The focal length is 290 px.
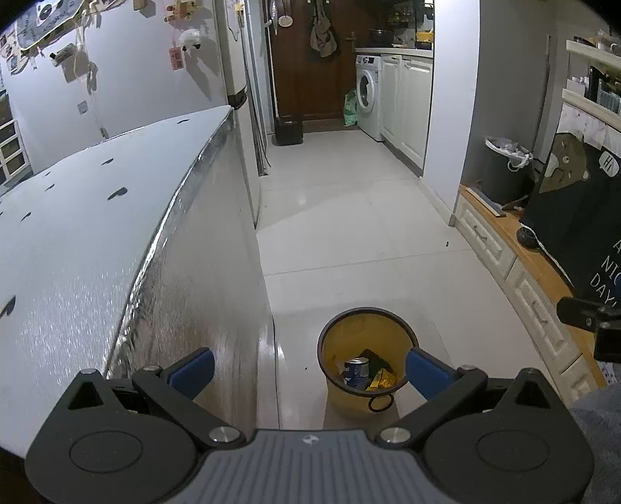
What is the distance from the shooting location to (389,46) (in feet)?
6.694

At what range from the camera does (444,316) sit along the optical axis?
1048 millimetres

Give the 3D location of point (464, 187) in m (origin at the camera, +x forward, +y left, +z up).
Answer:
(1.266, -0.783, 0.494)

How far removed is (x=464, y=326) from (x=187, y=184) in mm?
1075

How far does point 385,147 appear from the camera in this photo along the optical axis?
2.340 metres

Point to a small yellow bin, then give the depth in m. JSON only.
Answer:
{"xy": [342, 345], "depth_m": 0.829}

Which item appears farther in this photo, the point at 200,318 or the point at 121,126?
the point at 121,126

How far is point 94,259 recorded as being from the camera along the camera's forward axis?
16.9 centimetres

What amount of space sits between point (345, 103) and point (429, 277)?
95.93 inches

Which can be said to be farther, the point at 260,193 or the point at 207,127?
the point at 260,193

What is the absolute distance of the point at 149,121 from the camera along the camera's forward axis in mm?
951

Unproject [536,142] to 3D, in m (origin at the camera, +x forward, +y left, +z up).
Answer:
(0.956, -1.104, 0.693)

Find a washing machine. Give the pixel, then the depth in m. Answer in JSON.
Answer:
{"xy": [369, 97], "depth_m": 2.180}

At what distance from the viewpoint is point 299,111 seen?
2836 millimetres

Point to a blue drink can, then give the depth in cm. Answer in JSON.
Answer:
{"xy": [356, 372], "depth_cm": 75.2}

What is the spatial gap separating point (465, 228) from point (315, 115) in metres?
2.380

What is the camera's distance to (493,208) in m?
1.108

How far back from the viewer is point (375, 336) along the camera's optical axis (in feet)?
2.722

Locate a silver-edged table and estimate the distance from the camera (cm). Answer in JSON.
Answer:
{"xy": [78, 240], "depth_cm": 19.1}

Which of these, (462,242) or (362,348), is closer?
(362,348)

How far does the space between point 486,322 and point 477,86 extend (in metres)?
1.046
